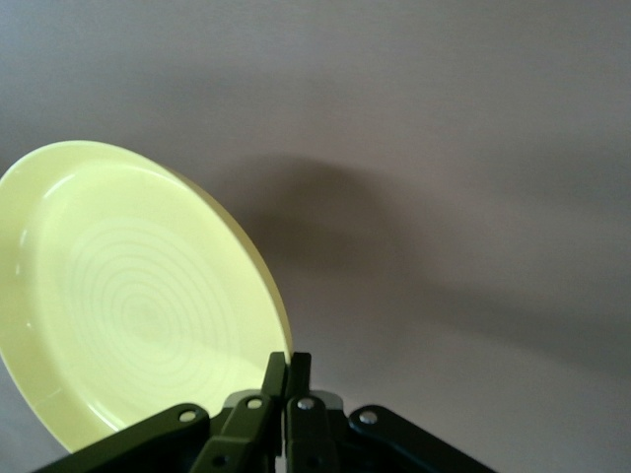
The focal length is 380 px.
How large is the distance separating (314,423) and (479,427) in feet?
0.762

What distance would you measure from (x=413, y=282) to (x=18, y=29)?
0.364m

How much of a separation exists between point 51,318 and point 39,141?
21.1 centimetres

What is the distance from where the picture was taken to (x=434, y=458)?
9.3 cm

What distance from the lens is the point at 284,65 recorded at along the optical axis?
235 millimetres

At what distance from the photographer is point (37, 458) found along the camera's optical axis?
61.5 cm

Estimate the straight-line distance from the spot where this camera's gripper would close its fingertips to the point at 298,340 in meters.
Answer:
0.157

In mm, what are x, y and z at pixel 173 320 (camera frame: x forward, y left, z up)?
(187, 71, -41)

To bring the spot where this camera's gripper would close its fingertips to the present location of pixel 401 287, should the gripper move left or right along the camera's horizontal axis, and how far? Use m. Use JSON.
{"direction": "right", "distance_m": 0.068}

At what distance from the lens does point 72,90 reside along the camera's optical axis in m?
0.305

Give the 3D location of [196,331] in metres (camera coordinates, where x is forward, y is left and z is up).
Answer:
(0.183, 0.058, -0.045)

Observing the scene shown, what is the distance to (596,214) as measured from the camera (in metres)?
0.203

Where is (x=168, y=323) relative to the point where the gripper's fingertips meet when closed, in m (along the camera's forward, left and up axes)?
(0.025, 0.063, 0.017)

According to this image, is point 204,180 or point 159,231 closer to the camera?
point 159,231

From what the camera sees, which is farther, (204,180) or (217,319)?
(204,180)

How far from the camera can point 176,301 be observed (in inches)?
7.15

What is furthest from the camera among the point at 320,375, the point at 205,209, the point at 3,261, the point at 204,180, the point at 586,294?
the point at 320,375

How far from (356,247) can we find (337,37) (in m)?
0.131

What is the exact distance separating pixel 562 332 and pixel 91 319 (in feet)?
0.908

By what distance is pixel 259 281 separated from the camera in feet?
0.467

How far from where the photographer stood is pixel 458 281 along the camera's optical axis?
24.6cm

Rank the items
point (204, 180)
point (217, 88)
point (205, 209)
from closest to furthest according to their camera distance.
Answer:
point (205, 209) → point (217, 88) → point (204, 180)

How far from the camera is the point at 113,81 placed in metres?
0.287

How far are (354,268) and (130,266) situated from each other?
0.478 ft

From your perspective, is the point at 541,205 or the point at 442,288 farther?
the point at 442,288

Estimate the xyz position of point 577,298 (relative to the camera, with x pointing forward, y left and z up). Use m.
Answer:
(0.223, -0.153, -0.035)

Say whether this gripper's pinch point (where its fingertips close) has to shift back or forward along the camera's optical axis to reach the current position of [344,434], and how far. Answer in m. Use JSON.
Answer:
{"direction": "back", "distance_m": 0.053}
